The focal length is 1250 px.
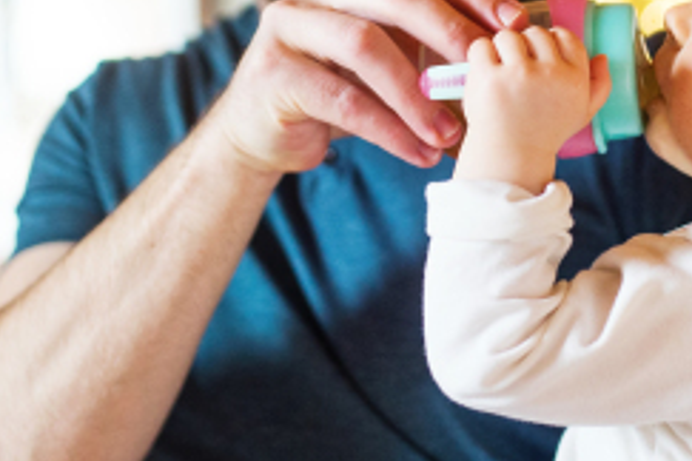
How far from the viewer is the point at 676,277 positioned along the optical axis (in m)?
0.78

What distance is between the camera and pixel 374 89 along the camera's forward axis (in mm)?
814

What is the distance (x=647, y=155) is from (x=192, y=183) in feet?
1.27

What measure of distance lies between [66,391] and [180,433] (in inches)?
6.5

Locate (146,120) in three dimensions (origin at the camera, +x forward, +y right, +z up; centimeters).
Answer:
(123, -19, 11)

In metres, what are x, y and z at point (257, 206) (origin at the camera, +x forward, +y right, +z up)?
(0.96, -0.06, 0.02)

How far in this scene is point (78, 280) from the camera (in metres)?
1.03

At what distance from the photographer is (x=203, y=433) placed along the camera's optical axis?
3.77ft

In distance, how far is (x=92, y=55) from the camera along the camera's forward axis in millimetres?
3102

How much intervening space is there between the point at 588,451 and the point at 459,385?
0.18 metres

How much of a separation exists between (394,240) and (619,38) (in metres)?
0.35

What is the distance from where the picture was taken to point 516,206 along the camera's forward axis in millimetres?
735

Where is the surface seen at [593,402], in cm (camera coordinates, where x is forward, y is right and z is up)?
(77, 15, -11)

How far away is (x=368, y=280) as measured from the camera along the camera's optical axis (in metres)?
1.09

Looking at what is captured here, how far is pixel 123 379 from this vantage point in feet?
3.33

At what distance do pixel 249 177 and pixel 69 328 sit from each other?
20cm

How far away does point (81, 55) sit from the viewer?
10.1ft
